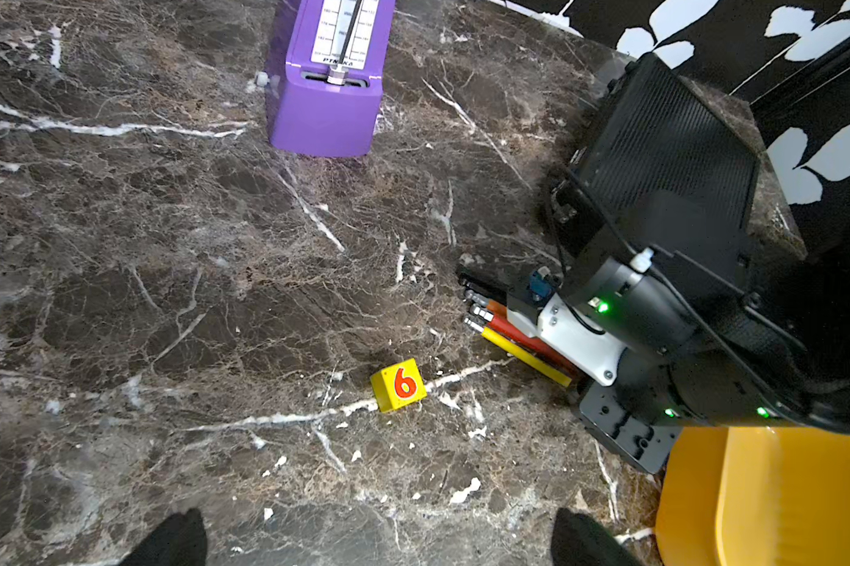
Ignoring left-right and up-down, how far ahead of the fingers along the tool axis is the purple metronome located at (x=335, y=11), in mm? Roughly is fine.

Approximately 271 mm.

Would the gripper have to move left or right to meet the purple metronome located at (x=335, y=11)?

Left.

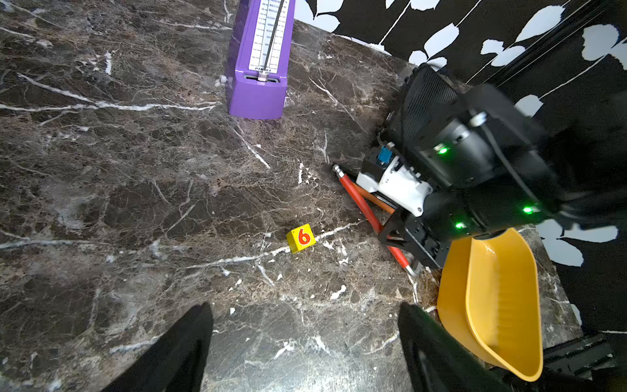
Ignoring left-right and up-down, how far ahead of the fingers along the tool axis is the purple metronome located at (x=262, y=31), in mm? Roughly is fine.

Approximately 270 mm.

Would the gripper have to move left or right to meet the purple metronome located at (x=262, y=31)?

Left.

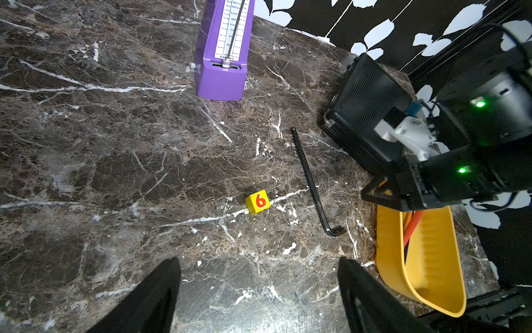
Ignoring left-right and up-down, how far ahead of the fingers along the tool axis is the purple metronome located at (x=222, y=50), in mm? Roughly is fine.

Approximately 284 mm.

Would the gripper have to move left or right to meet the purple metronome located at (x=222, y=50)?

Left.

